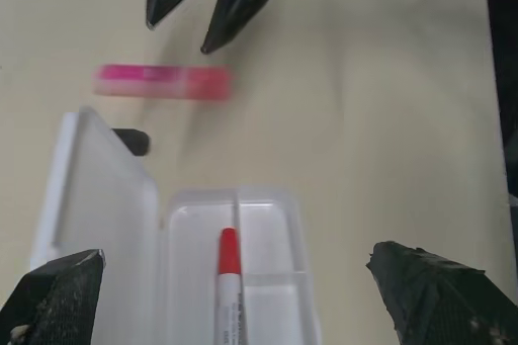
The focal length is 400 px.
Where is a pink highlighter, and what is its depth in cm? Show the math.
Pixel: (138, 81)
Edges: (95, 79), (229, 84)
Span in the image = sqrt((229 - 95)^2 + (84 - 79)^2) = 134 px
Real span: about 11.3 cm
Distance = focal length * real span / span in the image = 400 * 11.3 / 134 = 33.7 cm
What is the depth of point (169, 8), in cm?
21.6
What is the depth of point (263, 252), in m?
0.246
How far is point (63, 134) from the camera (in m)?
0.171
